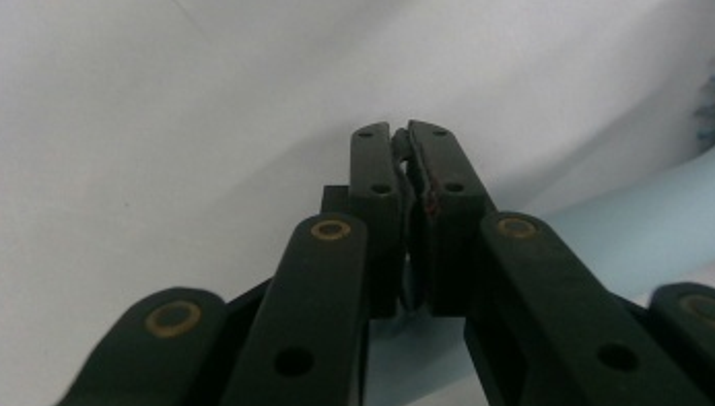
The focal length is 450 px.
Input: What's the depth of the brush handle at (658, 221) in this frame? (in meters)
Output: 0.095 meters.
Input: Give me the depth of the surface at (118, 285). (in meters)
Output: 0.122 meters.
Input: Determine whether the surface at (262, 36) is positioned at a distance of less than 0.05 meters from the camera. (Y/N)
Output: N.
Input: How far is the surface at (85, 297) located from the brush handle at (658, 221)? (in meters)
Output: 0.143 meters.
